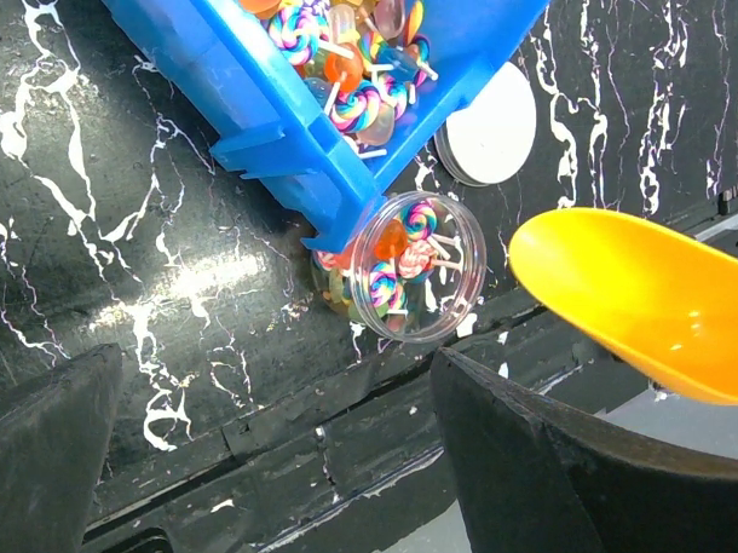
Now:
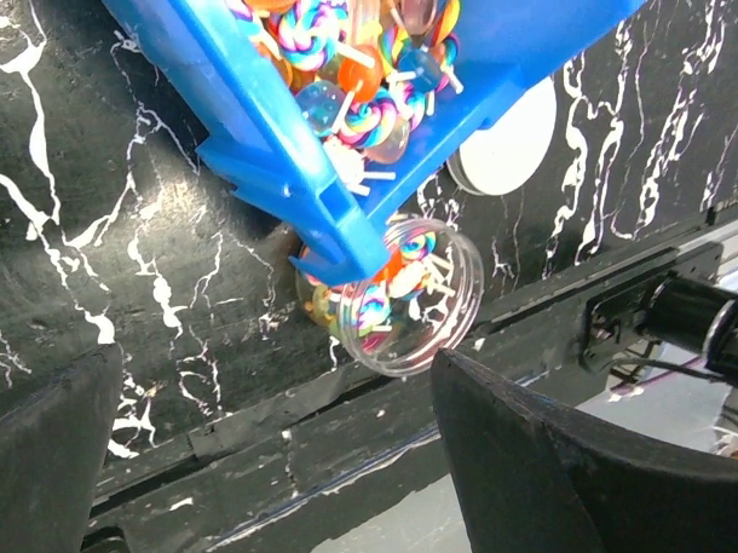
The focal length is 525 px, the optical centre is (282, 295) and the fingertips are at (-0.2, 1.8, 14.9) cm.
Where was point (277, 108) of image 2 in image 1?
[268, 52]
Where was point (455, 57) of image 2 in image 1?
[428, 54]
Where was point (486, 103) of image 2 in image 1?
[460, 85]
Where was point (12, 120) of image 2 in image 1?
[54, 132]
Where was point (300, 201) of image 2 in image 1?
[293, 141]
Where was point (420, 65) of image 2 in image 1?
[396, 59]
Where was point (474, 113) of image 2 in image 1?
[450, 94]
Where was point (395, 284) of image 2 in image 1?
[403, 264]
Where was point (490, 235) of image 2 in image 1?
[494, 225]
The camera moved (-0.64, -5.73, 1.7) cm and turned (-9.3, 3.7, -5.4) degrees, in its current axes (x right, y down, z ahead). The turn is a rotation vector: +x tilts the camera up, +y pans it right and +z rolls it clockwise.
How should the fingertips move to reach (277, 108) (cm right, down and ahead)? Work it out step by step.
Same point in image 1: (268, 52)
Lens distortion: small
Without the rotation = (268, 52) rotated by (9.3, -3.7, 5.4) degrees = (260, -64)
Parallax in y = -64 - 108 = -172 px
Pixels from centre = -64 - 295 = -359 px
Depth = (focal length * move down - pixels from centre * move ahead) / parallax = (525 * (-5.73) - (-359) * 1.7) / (-172) = (-3008.25 - (-610.3)) / (-172) = -2397.95 / (-172) = 13.9 cm
Right of the camera = (x - centre x) * depth / focal length = (277 - 282) * 13.9 / 525 = -0.1 cm
Down from the camera = (y - centre y) * depth / focal length = (108 - 295) * 13.9 / 525 = -5.0 cm
From the fingertips = (right, down, depth) - fingertips = (-0.1, -5.0, 13.9) - (-0.2, 1.8, 14.9) = (0.1, -6.8, -1.0) cm
If I closed now, would that point be between the fingertips? no
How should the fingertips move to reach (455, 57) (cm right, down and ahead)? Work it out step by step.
Same point in image 1: (428, 54)
Lens distortion: small
Without the rotation = (428, 54) rotated by (9.3, -3.7, 5.4) degrees = (431, -38)
Parallax in y = -38 - 57 = -95 px
Pixels from centre = -38 - 295 = -333 px
Depth = (focal length * move down - pixels from centre * move ahead) / parallax = (525 * (-5.73) - (-333) * 1.7) / (-95) = (-3008.25 - (-566.1)) / (-95) = -2442.15 / (-95) = 25.7 cm
Right of the camera ≈ 8.6 cm
Down from the camera ≈ -11.8 cm
From the fingertips = (right, down, depth) - fingertips = (8.6, -11.8, 25.7) - (-0.2, 1.8, 14.9) = (8.8, -13.6, 10.8) cm
If I closed now, would that point be between the fingertips? no
